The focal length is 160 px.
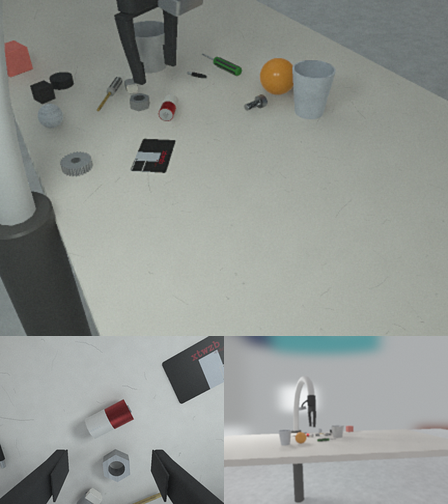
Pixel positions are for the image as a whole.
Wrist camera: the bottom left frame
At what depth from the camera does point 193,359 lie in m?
0.18

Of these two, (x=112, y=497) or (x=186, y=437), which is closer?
(x=186, y=437)

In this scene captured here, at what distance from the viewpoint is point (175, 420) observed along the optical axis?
7.93 inches

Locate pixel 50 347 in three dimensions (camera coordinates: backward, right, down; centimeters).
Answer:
(-18.3, -6.8, -8.1)

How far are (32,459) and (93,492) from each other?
0.298 ft

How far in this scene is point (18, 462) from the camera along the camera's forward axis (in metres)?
0.22

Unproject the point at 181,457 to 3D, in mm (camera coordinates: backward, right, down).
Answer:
(-213, 91, 49)

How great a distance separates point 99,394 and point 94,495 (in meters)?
0.13

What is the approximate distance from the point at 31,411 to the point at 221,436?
23.7 centimetres

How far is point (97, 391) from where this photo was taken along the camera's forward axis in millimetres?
194

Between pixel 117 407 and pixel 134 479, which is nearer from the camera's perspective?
pixel 117 407

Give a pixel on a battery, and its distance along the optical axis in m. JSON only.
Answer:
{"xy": [109, 419], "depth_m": 0.175}

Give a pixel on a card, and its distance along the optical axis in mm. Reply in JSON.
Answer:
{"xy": [196, 368], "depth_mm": 186}

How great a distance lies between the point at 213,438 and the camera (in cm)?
20.6

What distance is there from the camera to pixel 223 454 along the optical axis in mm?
211

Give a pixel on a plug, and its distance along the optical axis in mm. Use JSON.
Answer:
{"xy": [91, 497], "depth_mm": 211}

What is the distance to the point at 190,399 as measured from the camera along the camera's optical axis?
0.20m

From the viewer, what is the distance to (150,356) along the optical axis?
0.18 m

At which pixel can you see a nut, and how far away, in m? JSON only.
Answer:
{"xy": [118, 472], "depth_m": 0.209}

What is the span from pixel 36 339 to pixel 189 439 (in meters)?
0.21
